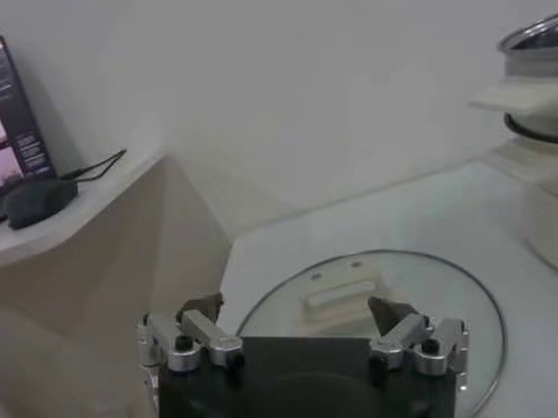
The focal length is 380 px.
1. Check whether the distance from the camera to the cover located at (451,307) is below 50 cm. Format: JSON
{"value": true}
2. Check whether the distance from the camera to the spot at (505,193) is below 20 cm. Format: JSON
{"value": false}
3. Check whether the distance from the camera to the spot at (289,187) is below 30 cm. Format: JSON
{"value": false}
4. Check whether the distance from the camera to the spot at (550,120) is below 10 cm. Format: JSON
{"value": false}
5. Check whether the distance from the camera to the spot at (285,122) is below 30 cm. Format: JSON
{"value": false}
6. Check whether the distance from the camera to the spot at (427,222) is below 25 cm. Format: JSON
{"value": false}
